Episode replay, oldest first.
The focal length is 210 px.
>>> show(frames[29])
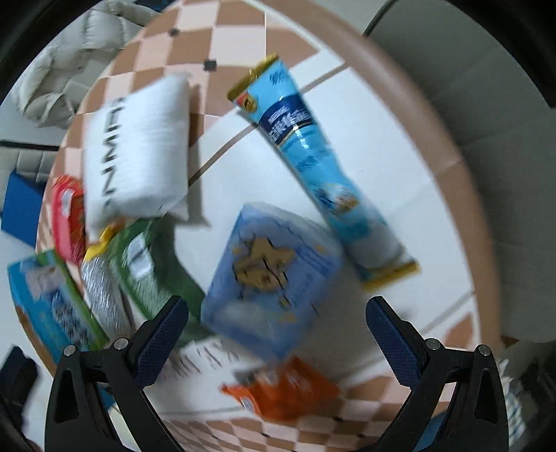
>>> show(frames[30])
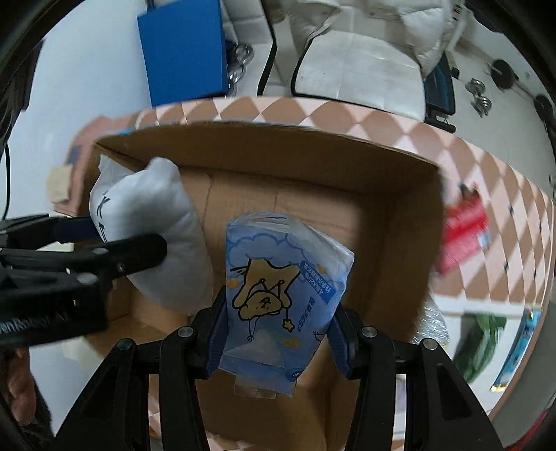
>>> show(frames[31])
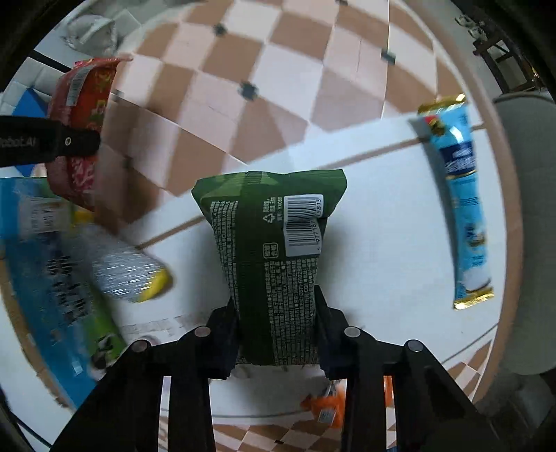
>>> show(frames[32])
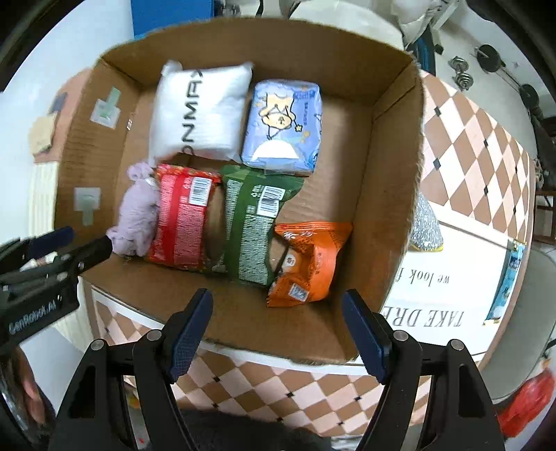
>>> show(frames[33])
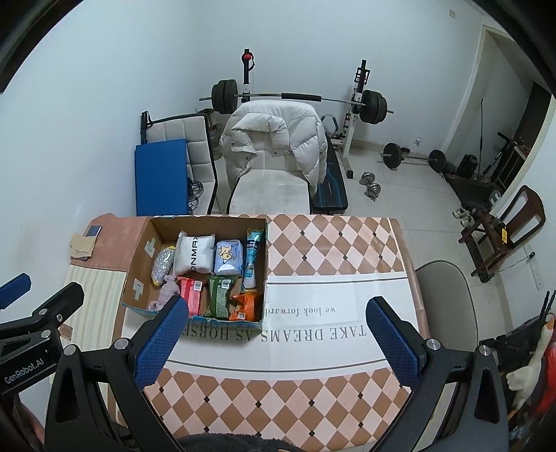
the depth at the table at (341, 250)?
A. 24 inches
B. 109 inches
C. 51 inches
A
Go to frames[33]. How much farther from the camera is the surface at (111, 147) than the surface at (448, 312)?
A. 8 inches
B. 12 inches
B
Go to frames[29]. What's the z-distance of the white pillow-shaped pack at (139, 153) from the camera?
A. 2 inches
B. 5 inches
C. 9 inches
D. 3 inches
B
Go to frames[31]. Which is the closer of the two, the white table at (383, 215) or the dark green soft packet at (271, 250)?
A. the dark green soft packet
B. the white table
A
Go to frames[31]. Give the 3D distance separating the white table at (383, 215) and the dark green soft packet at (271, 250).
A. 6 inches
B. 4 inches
B
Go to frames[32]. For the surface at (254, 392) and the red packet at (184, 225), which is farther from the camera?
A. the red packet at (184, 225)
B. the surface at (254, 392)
B
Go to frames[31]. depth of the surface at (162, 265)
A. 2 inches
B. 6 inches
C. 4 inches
B
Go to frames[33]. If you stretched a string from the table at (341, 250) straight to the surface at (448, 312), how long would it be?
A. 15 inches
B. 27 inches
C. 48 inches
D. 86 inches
A
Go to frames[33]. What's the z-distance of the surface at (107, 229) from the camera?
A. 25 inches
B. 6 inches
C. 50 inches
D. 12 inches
A
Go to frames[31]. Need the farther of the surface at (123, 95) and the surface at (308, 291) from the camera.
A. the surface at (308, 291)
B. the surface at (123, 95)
B
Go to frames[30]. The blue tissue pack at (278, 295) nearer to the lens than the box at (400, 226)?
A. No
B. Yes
B
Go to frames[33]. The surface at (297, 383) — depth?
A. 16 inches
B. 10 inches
A
